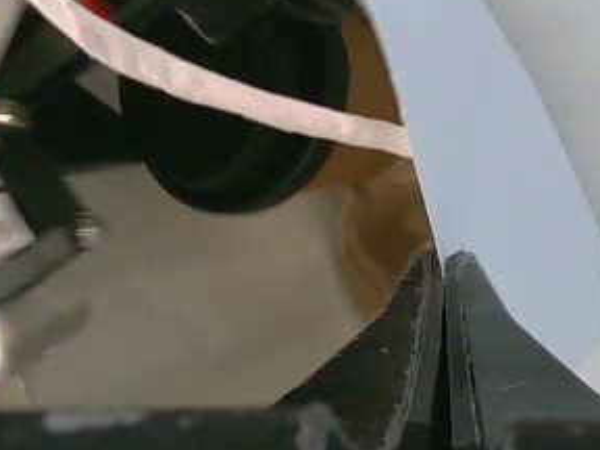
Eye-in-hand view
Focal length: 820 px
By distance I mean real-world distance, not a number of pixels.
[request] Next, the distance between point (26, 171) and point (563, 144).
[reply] 31.8 cm
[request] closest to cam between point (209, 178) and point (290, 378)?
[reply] Point (209, 178)
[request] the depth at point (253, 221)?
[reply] 42.5 cm
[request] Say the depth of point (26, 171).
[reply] 13.6 cm
